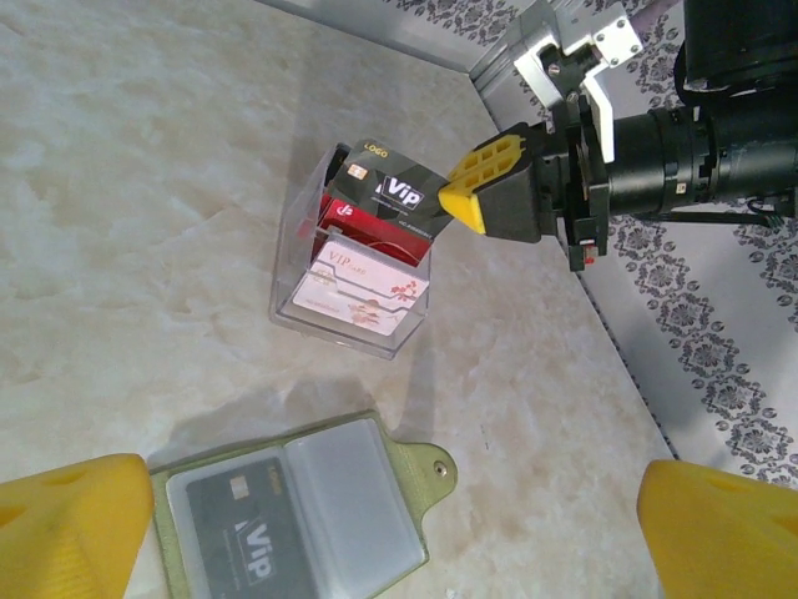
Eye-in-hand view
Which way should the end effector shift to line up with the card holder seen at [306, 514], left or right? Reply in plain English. To bring the tool in line with the card holder seen at [306, 514], nudge it left.
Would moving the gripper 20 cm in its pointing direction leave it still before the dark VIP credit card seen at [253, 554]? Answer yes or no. No.
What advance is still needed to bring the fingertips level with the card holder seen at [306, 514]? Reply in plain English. Counting only the direction the gripper points, the card holder seen at [306, 514] is ahead of the jaw tips by 13 cm.
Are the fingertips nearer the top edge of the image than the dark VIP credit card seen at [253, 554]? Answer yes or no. Yes.
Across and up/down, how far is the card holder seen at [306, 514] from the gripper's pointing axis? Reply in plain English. To center the card holder seen at [306, 514] on the tool axis, the gripper moves 5 cm left and 16 cm down.
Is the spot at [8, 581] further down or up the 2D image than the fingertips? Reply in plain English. In the 2D image, the spot at [8, 581] appears further down.
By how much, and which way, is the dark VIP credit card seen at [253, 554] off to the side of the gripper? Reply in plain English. Relative to the jaws, the side-to-side position of the dark VIP credit card seen at [253, 554] is 7 cm left.
